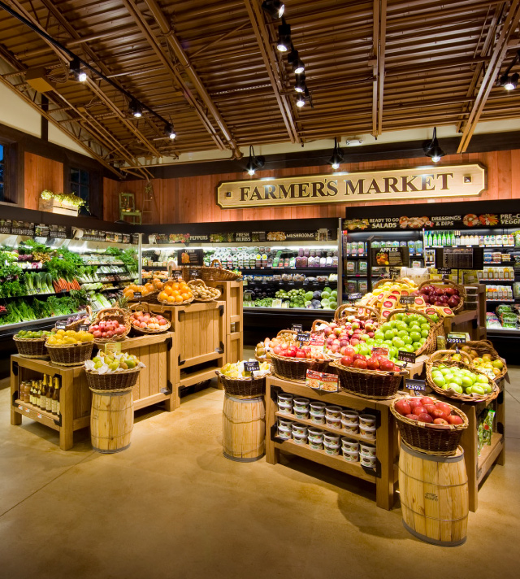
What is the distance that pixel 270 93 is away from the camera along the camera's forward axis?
770 centimetres

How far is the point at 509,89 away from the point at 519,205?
1959mm

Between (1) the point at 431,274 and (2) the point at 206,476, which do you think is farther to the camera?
(1) the point at 431,274

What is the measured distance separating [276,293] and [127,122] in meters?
5.08

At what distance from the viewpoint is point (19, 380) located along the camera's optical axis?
4.41 meters

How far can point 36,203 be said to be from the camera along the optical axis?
8.69 metres

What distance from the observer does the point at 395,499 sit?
2.89 metres

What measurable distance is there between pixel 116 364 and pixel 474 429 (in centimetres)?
297

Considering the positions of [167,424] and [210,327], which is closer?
[167,424]

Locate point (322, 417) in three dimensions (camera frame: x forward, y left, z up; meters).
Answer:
(3.18, -0.51, -1.04)

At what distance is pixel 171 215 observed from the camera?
35.9 feet

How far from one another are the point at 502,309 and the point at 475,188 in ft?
8.80

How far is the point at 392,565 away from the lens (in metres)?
2.21

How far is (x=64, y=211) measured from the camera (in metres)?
8.53

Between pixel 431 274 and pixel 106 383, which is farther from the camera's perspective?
pixel 431 274

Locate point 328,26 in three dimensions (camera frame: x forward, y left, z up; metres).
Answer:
(6.22, -1.09, 4.19)

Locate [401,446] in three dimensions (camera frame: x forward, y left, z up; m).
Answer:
(2.55, -0.93, -1.03)

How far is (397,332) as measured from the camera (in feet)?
11.6

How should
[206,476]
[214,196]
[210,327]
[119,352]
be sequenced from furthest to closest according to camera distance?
[214,196]
[210,327]
[119,352]
[206,476]

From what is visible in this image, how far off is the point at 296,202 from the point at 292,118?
2005 mm

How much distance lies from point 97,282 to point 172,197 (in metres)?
3.29

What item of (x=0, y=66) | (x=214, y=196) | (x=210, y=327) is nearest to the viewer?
(x=210, y=327)

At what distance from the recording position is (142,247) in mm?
10891
